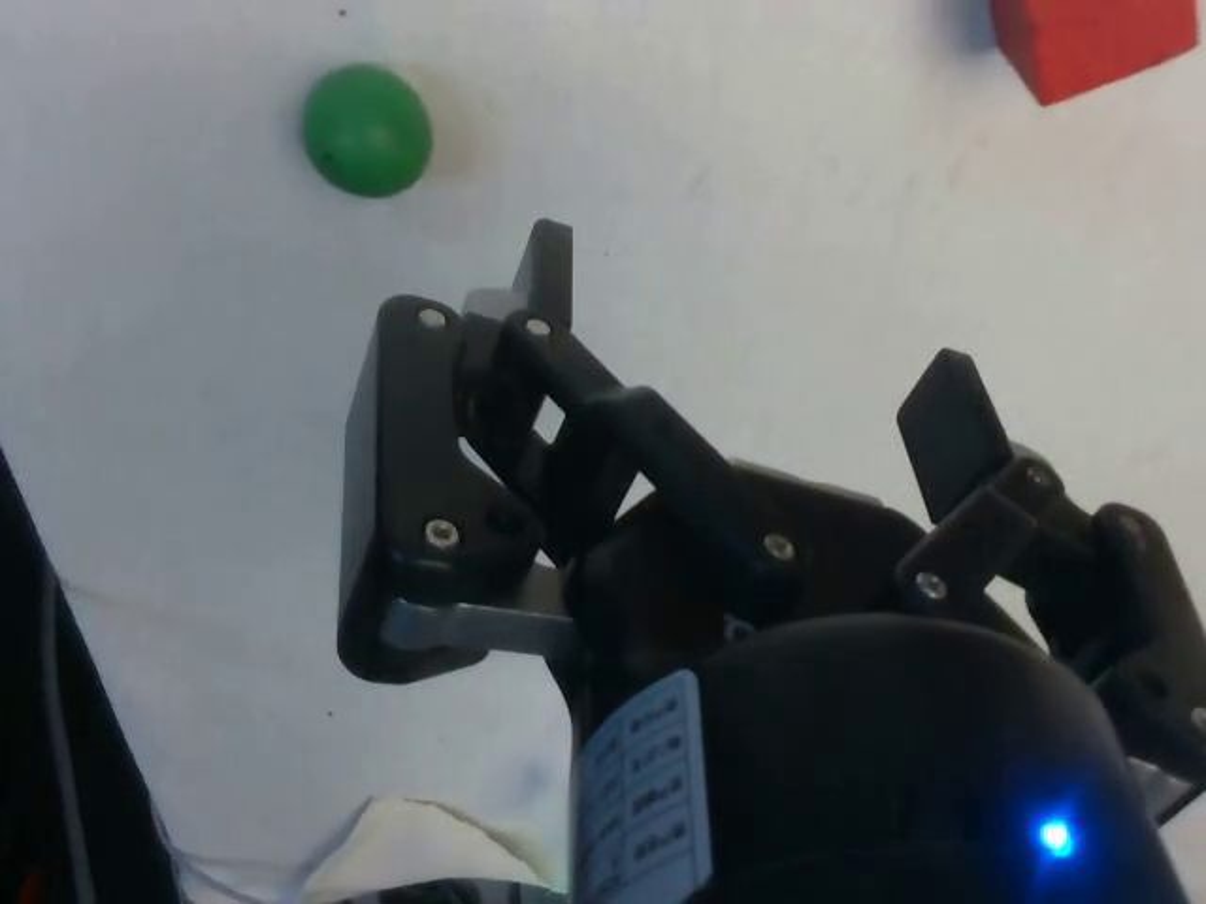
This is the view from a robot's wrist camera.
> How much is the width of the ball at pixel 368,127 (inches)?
Around 1.7 in, I'd say.
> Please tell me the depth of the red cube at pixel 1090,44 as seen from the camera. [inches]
The red cube at pixel 1090,44 sits about 14.0 in away.
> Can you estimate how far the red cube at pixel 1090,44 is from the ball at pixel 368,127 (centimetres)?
The distance is about 22.9 cm.
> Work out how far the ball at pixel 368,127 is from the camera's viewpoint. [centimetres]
Maybe 38.0 cm.
